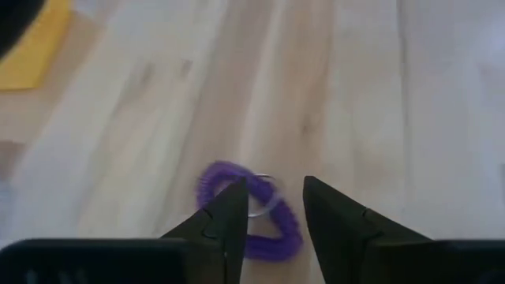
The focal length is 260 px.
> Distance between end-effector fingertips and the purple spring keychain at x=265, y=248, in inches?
1.2
